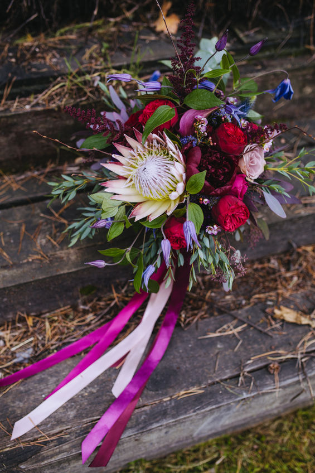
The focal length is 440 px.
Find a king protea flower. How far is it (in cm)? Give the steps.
Position in the image: (148, 175)
Opposite edges: (139, 132), (154, 218)
Apparent size = sqrt((154 - 139)**2 + (218 - 132)**2) = 87 px
Actual size ~ 13.1 cm
Depth = focal length * actual size / apparent size = 440 * 13.1 / 87 = 66.3 cm
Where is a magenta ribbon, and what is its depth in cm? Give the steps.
Position in the image: (137, 382)
Opposite edges: (90, 464), (189, 255)
Apparent size = sqrt((189 - 90)**2 + (464 - 255)**2) = 231 px
Actual size ~ 40.2 cm
Depth = focal length * actual size / apparent size = 440 * 40.2 / 231 = 76.6 cm
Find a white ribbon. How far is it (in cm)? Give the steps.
Position in the image: (101, 365)
Opposite edges: (11, 439), (171, 288)
Apparent size = sqrt((171 - 11)**2 + (439 - 288)**2) = 220 px
Actual size ~ 39.6 cm
Depth = focal length * actual size / apparent size = 440 * 39.6 / 220 = 79.2 cm
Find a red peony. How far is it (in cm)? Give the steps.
Position in the image: (213, 169)
Opposite edges: (183, 148), (231, 187)
Apparent size = sqrt((231 - 183)**2 + (187 - 148)**2) = 62 px
Actual size ~ 9.4 cm
Depth = focal length * actual size / apparent size = 440 * 9.4 / 62 = 66.7 cm
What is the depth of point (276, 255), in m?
1.03
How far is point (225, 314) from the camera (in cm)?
90.5
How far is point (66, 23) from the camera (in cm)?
99.9
